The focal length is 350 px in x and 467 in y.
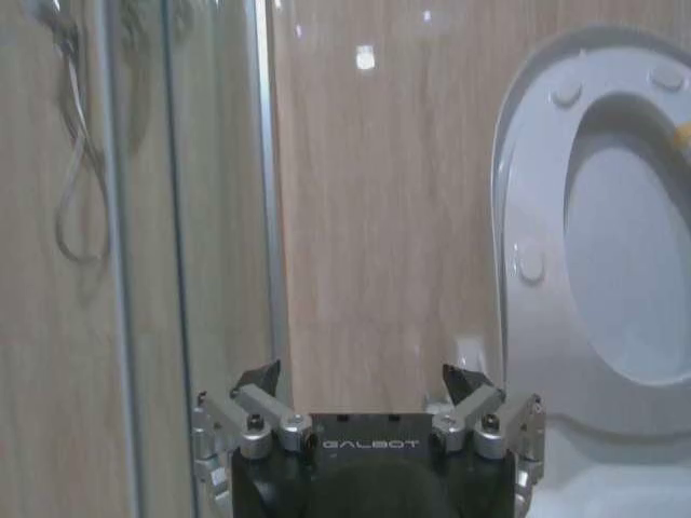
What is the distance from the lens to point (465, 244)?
836 millimetres

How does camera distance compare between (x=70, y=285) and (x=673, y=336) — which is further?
(x=70, y=285)

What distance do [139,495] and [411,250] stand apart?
24.79 inches

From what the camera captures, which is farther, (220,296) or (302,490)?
(220,296)

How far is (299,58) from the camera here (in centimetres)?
86.1

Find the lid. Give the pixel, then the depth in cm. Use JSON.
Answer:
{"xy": [637, 269], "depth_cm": 52.5}

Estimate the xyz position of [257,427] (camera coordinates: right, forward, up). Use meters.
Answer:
(-0.032, 0.124, -0.043)

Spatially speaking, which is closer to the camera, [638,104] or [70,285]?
[638,104]

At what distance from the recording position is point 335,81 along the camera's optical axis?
0.855 metres

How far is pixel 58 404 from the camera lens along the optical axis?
910mm

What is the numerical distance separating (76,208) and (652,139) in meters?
1.220

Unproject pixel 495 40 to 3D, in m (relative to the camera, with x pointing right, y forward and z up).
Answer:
(0.345, 0.819, 0.393)

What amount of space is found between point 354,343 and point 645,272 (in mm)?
557

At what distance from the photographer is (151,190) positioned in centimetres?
86.3

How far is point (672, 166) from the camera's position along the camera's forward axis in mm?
531

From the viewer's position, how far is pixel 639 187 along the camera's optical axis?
1.765 ft

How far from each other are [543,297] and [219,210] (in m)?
0.537

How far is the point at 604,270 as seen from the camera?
529 millimetres
